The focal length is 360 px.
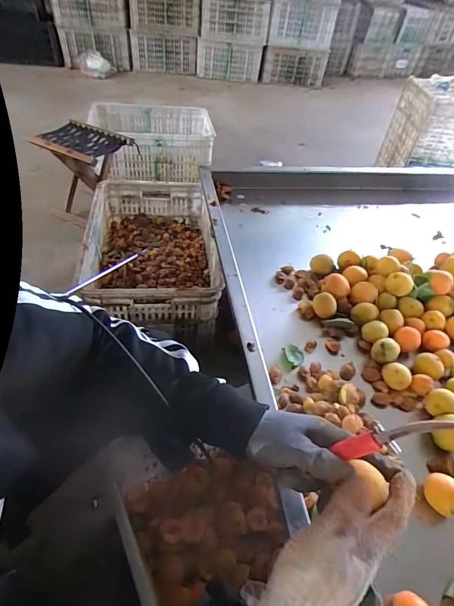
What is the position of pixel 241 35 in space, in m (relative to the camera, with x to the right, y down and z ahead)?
(0.092, -1.685, 2.296)

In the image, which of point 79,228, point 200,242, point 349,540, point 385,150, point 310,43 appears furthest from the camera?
point 310,43

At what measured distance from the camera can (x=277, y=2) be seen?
2.160 m

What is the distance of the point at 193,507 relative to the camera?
2.395 feet

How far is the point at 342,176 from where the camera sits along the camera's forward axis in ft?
3.286

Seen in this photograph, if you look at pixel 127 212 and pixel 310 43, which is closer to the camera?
pixel 127 212

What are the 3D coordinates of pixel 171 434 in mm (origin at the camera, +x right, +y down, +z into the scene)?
(-59, 139, 387)

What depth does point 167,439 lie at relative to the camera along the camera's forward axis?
1.270 feet

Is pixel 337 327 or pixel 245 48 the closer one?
pixel 337 327

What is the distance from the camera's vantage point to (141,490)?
2.451 ft

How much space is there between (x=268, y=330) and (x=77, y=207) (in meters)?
1.237

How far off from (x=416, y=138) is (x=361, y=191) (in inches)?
27.96

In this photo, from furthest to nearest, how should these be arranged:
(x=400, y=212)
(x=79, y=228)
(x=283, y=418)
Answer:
(x=79, y=228) → (x=400, y=212) → (x=283, y=418)

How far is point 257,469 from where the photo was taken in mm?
830

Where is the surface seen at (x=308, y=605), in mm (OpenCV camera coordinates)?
(58, 213, 257)

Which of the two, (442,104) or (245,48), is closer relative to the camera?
(442,104)

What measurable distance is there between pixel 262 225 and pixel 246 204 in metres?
0.075

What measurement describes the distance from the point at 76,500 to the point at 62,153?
105.1 centimetres

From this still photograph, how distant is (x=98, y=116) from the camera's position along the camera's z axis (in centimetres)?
162.5

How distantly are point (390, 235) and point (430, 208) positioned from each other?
7.72 inches

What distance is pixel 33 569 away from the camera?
63.3 cm

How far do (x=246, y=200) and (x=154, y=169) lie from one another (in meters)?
0.779

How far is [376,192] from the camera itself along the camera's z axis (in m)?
1.053
